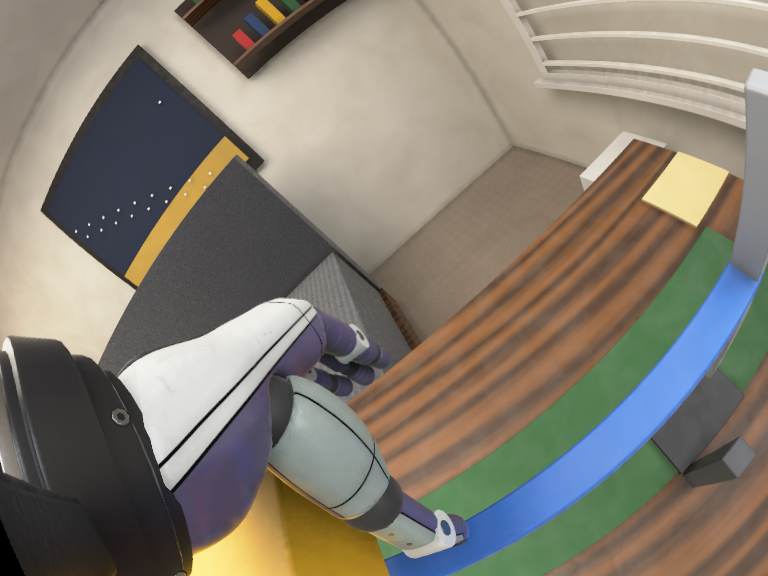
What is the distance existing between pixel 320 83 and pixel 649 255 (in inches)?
71.81

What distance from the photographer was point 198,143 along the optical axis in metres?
1.489

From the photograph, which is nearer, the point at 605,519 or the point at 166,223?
the point at 605,519

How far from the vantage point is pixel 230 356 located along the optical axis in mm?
69

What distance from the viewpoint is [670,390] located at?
0.104 m

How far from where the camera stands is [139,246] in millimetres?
1641

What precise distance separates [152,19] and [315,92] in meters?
1.152

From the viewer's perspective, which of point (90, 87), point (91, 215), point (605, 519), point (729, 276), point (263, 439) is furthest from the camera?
point (91, 215)

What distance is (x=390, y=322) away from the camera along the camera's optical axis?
5.083 feet

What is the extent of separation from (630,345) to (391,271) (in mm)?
1890

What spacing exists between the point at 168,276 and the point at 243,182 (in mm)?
647

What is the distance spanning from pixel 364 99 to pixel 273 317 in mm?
1979

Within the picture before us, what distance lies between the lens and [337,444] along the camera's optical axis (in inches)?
2.99

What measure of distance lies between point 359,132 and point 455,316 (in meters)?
1.589

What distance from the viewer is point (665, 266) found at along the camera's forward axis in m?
0.378

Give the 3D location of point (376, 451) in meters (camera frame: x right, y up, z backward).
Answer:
(-0.002, -0.048, -0.086)

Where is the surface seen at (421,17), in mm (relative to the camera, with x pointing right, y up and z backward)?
(233, 1683, -1500)

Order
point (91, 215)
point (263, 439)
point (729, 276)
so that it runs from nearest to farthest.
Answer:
point (263, 439), point (729, 276), point (91, 215)

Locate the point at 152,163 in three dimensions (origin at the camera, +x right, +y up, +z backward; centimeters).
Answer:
(-134.6, 72.4, -143.8)

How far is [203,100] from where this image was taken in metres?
1.415

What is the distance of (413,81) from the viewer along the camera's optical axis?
1.727 meters

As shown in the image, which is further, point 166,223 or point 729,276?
point 166,223

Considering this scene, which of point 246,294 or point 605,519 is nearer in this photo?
point 605,519
